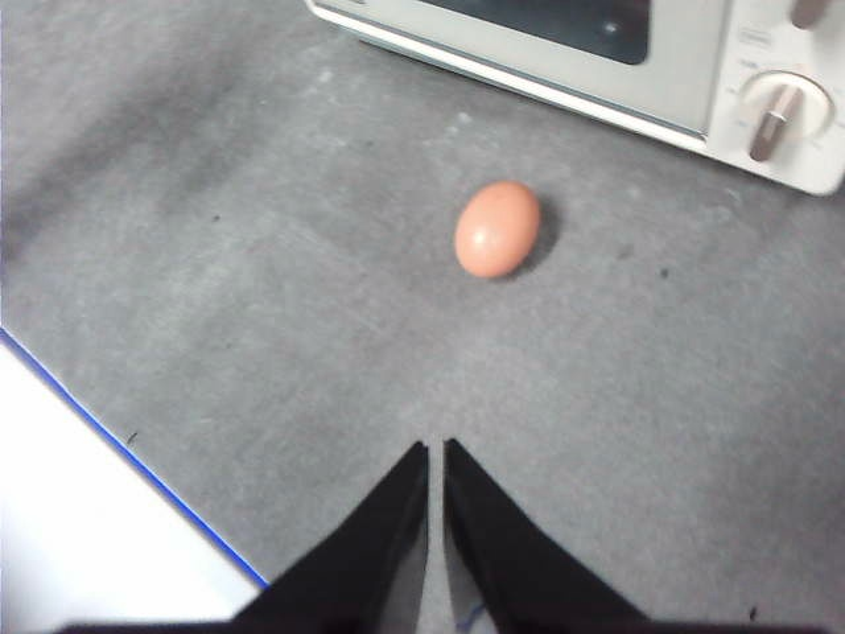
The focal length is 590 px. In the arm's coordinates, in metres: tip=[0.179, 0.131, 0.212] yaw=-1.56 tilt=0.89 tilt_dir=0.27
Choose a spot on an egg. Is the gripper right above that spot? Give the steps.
Egg: pixel (498, 229)
Spot straight below the gripper: (550, 555)
Offset right in the picture: about -0.009 m
Offset up in the picture: about 0.160 m
Picture right, in the arm's axes = (cos(yaw), sin(yaw)) = (cos(-1.56), sin(-1.56)) = (0.011, -1.000)
Picture up, in the arm's axes = (-sin(yaw), cos(yaw)) = (1.000, 0.011)
Move = offset right * picture right + offset up * picture up = -0.009 * (0.011, -1.000) + 0.160 * (1.000, 0.011) = (0.160, 0.011) m
Goal = tip + move = (0.179, 0.131) + (0.160, 0.011) = (0.339, 0.142) m
Length of the move = sqrt(0.160^2 + 0.011^2) = 0.160 m
Lined up (within 0.02 m)? 0.160 >= 0.02, so no
